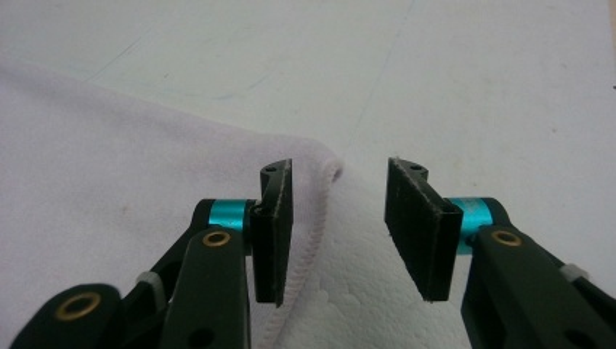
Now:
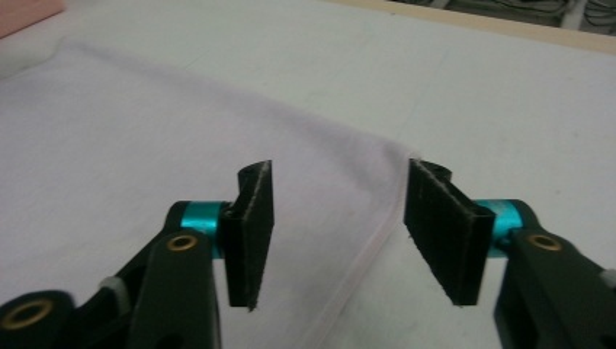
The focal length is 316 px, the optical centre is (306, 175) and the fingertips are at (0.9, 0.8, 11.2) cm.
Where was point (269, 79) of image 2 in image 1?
[222, 50]
